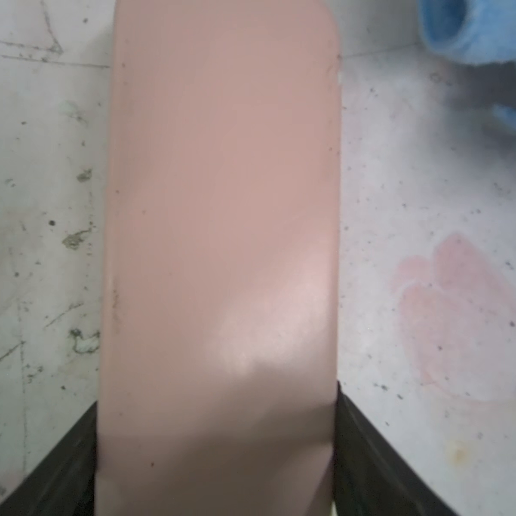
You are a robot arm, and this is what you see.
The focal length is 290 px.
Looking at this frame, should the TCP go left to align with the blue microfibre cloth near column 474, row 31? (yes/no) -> no
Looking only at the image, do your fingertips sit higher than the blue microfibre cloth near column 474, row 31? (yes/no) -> no
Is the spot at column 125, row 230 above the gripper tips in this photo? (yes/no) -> yes
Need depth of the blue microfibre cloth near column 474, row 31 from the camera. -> 3.1 in
